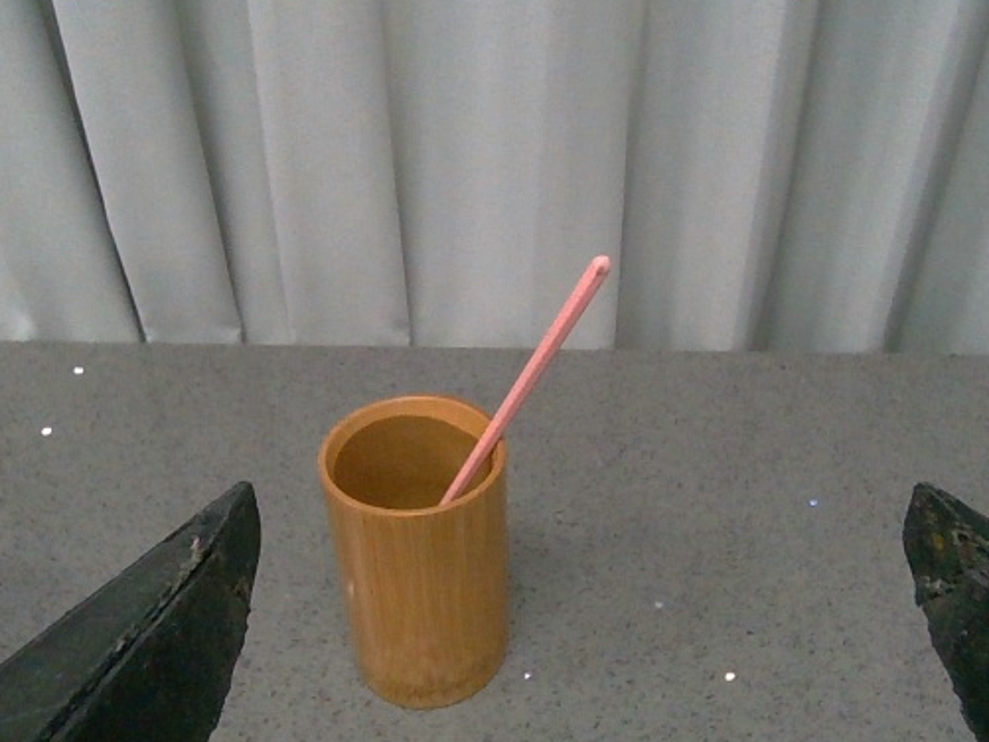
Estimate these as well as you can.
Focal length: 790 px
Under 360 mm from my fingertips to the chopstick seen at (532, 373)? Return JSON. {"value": true}
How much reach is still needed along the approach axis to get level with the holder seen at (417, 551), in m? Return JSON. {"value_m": 0.154}
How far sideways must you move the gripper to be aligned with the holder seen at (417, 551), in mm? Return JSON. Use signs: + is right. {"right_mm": -43}
